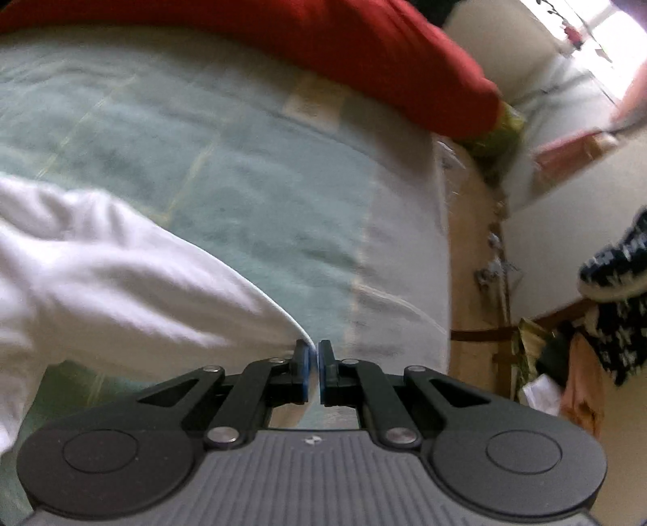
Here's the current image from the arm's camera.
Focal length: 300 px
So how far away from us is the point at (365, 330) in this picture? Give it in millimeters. 277 millimeters.
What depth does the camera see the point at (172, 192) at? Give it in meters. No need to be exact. 0.24 meters.
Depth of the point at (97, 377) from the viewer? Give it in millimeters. 169 millimeters.
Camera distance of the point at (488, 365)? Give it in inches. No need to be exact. 43 inches.
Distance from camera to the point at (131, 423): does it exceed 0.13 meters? No.
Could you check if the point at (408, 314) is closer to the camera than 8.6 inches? No.
